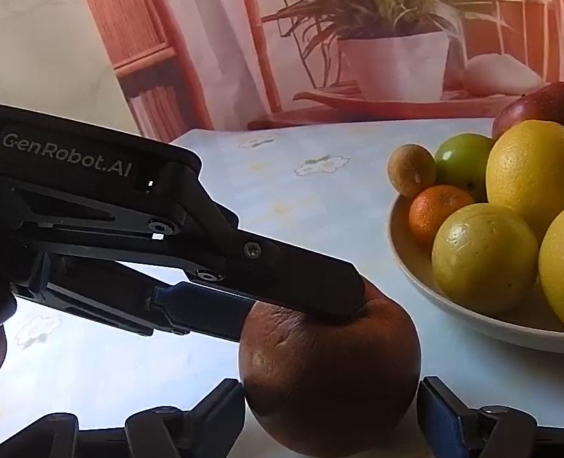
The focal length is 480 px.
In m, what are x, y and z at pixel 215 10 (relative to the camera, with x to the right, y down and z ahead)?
(-0.098, -0.307, 0.630)

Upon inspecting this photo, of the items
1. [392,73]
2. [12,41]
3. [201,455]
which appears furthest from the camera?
[12,41]

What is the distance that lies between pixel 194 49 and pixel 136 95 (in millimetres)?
177

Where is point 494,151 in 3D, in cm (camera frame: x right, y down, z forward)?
(10.2, -4.0, 21.9)

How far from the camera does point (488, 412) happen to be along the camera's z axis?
0.087m

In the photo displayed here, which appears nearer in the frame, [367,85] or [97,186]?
[97,186]

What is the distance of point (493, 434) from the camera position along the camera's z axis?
0.077 meters

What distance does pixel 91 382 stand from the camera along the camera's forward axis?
0.818 feet

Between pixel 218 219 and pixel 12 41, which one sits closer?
pixel 218 219

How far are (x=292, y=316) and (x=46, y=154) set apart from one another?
0.073 m

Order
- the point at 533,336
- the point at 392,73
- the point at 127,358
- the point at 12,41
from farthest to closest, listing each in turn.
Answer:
the point at 12,41 > the point at 392,73 > the point at 127,358 > the point at 533,336

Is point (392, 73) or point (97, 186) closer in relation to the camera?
point (97, 186)

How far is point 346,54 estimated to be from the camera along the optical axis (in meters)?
0.572

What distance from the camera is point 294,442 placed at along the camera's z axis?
120 mm

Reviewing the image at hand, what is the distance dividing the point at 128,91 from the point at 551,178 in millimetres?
768

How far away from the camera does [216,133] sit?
1.999 feet

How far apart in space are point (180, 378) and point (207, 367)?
0.049ft

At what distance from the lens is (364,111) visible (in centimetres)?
60.2

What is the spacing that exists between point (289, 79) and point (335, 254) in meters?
0.425

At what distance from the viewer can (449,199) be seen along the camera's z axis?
23.0 centimetres

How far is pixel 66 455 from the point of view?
7.1 cm

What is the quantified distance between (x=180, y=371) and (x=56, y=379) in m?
0.093

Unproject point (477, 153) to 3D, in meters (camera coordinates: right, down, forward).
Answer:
(0.104, -0.042, 0.245)
